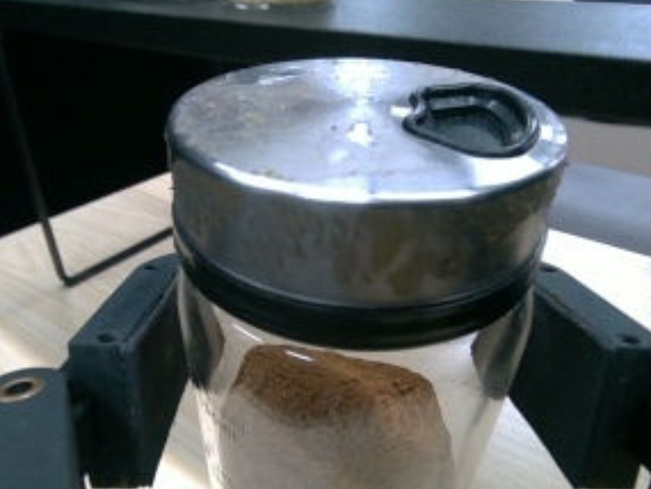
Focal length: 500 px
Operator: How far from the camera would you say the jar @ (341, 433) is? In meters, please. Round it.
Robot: Depth: 0.06 meters.
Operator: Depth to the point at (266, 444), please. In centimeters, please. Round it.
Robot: Estimated at 6 centimeters.
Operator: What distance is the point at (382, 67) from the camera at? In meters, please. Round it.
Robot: Estimated at 0.07 meters.
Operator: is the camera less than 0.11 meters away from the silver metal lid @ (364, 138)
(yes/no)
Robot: Yes.
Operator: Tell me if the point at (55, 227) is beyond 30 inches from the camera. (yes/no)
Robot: No.
